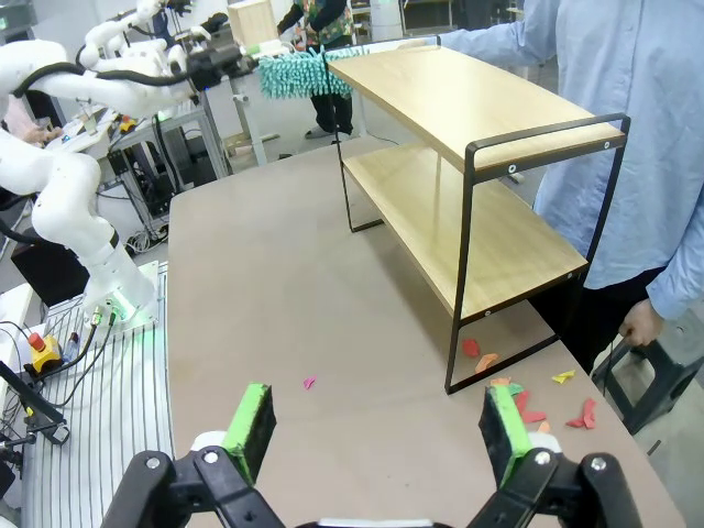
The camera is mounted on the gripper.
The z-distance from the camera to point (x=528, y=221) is 512 millimeters.
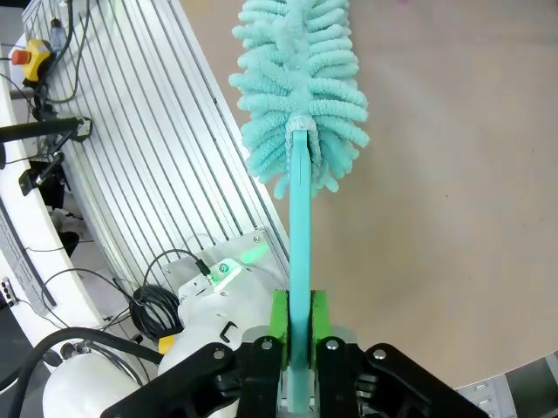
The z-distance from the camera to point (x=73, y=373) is 229 millimeters.
